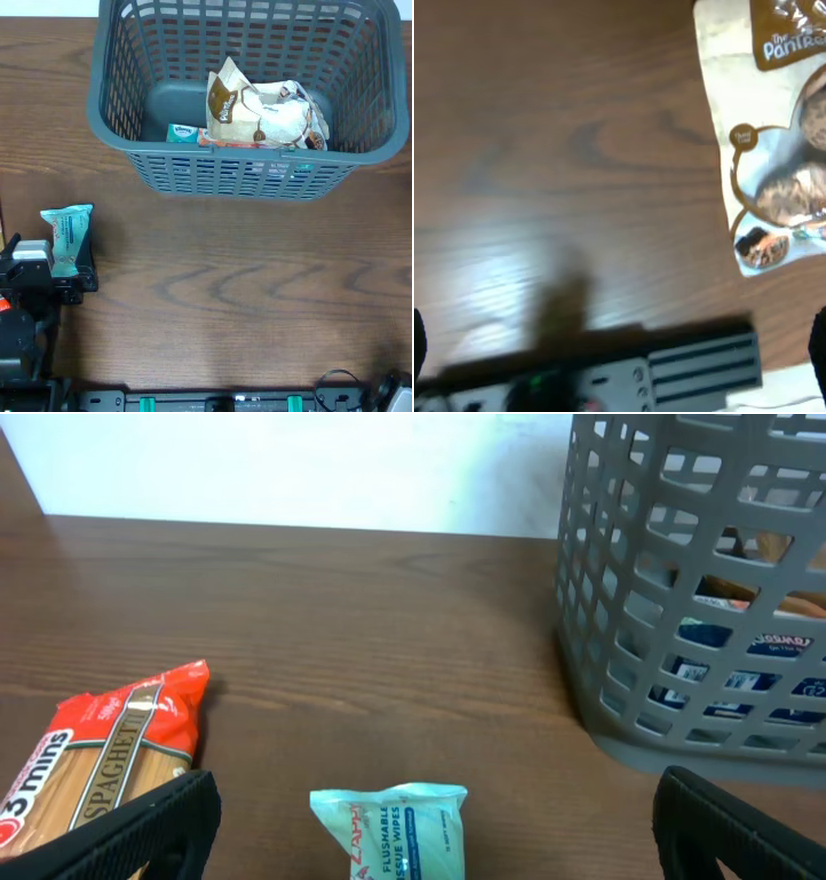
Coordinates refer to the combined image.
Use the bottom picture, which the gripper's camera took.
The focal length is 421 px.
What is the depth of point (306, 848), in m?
0.229
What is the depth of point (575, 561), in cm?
32.0
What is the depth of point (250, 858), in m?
0.222
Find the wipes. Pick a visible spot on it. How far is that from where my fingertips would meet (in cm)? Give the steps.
Where the fingertips would meet: at (412, 795), depth: about 9.5 cm
Wipes: at (394, 831), depth: about 20.0 cm
Forward = object depth - fingertip depth = 20.0 - 9.5 = 10.5 cm
Right of the fingertips: about -1.0 cm
Down from the fingertips: about 5.4 cm
Straight-line distance = sqrt(forward^2 + right^2 + down^2) = sqrt(10.5^2 + (-1.0)^2 + 5.4^2) = 11.8 cm
